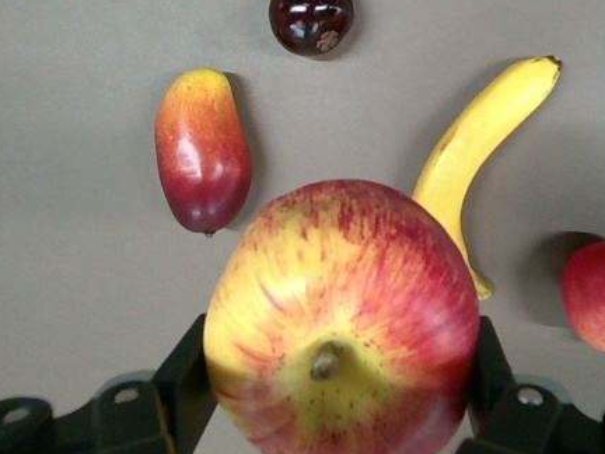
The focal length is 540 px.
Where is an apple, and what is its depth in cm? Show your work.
Location: (342, 318)
Edges: (209, 306), (474, 352)
Apparent size = √((474 - 209)² + (352 - 306)²) = 269 px
Physical size ≈ 6.6 cm
Distance from the camera = focal length × physical size / apparent size = 540 × 6.6 / 269 = 13.2 cm
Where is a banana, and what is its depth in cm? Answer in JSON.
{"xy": [507, 101], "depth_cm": 38.5}
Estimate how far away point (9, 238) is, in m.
0.45
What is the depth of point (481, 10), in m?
0.41
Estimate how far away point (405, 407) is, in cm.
12.7
